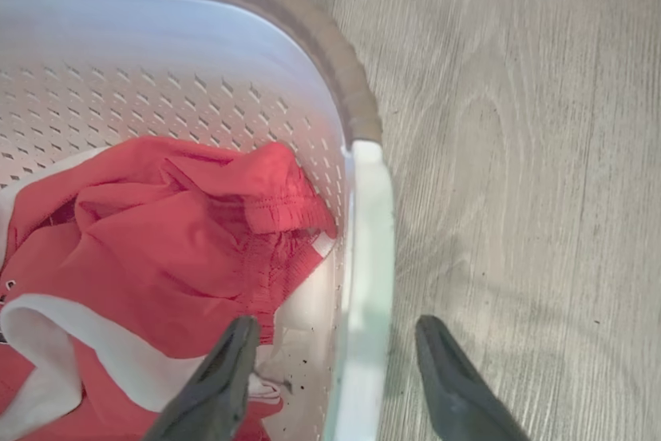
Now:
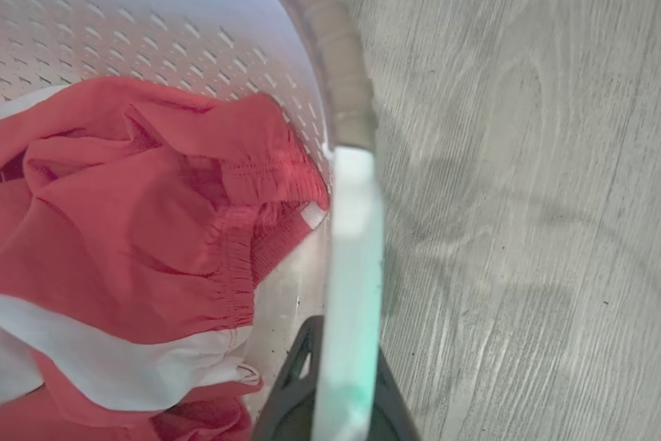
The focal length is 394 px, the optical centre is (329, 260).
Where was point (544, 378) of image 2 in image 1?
[545, 409]
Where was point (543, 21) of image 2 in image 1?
[494, 60]
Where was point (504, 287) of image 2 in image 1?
[490, 314]
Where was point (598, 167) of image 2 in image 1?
[566, 188]
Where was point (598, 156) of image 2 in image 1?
[565, 177]
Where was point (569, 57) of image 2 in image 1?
[523, 90]
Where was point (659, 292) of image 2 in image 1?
[649, 307]
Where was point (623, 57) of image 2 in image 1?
[574, 85]
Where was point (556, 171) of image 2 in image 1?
[526, 195]
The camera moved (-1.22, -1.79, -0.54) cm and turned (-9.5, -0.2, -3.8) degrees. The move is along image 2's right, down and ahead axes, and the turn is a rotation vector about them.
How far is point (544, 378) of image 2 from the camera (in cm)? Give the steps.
Match in image 1: (545, 409)
Lens distortion: small
Corrected for the turn = (545, 409) rotated by (9.5, 0.2, 3.8) degrees = (528, 351)
Disparity in y = 351 - 378 = -27 px
Pixels from centre = 351 - 260 = 91 px
Depth = (focal length * move down - pixels from centre * move ahead) / disparity = (394 * (-1.79) - 91 * (-0.54)) / (-27) = (-705.26 - (-49.14)) / (-27) = -656.12 / (-27) = 24.3 cm
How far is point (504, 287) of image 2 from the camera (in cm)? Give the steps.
Match in image 1: (490, 314)
Lens distortion: small
Corrected for the turn = (490, 314) rotated by (9.5, 0.2, 3.8) degrees = (488, 259)
Disparity in y = 259 - 287 = -28 px
Pixels from centre = 259 - 260 = -1 px
Depth = (focal length * move down - pixels from centre * move ahead) / disparity = (394 * (-1.79) - (-1) * (-0.54)) / (-28) = (-705.26 - 0.54) / (-28) = -705.8 / (-28) = 25.2 cm
